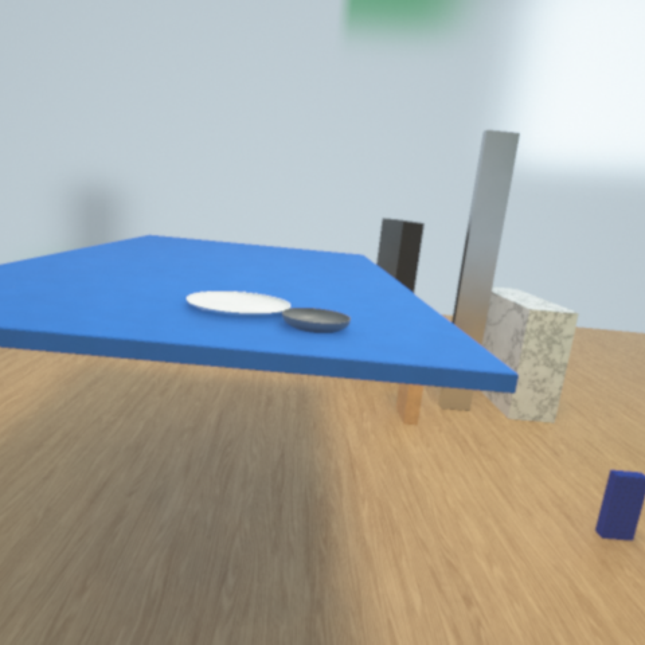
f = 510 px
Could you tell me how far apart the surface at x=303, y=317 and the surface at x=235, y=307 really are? 5 inches
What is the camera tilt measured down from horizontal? 13 degrees
